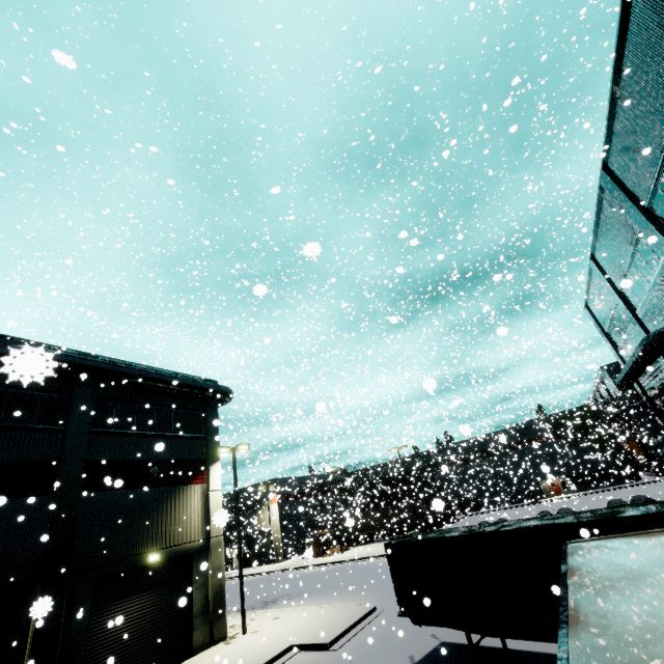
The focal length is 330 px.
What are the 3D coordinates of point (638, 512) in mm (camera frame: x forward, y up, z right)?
(8250, -4473, 7618)

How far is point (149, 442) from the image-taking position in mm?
19078

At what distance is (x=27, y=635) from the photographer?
489 inches

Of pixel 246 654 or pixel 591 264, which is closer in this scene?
pixel 246 654

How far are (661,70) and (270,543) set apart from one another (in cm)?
5809

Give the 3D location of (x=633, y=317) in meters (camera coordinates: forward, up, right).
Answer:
(18.16, 0.77, 16.48)

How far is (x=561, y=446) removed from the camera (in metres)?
50.7

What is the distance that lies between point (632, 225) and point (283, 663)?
23.6 meters

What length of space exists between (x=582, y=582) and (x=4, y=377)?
68.4ft

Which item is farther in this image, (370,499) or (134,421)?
(370,499)

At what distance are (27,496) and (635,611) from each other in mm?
19555

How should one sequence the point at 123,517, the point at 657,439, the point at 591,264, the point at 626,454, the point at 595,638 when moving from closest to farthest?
the point at 595,638, the point at 123,517, the point at 591,264, the point at 657,439, the point at 626,454

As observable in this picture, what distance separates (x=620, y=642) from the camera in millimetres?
2209

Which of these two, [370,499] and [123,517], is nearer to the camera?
[123,517]

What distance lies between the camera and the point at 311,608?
20062 mm

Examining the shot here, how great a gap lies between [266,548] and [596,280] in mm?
52170

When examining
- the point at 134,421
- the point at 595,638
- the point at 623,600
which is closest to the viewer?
the point at 595,638

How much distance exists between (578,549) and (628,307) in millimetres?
19376

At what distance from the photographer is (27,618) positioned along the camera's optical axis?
1258 centimetres

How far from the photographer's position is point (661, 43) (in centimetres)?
848

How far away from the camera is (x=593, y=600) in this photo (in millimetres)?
2926

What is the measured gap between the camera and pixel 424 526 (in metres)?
47.2

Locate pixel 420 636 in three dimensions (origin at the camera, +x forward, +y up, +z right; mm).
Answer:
(13531, -12411, 3615)
